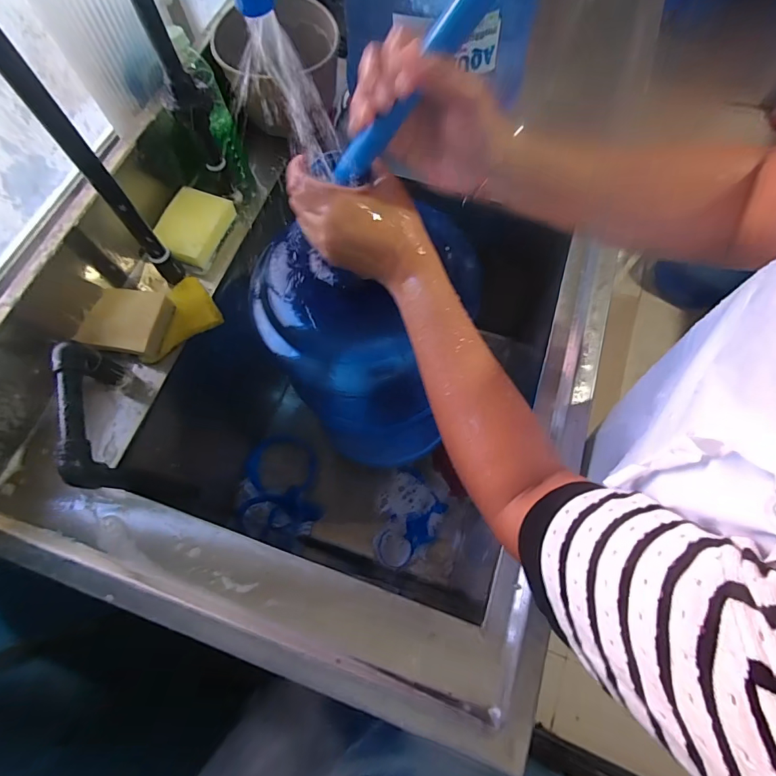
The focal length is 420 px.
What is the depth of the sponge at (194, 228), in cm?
55.3
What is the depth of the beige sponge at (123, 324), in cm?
49.9
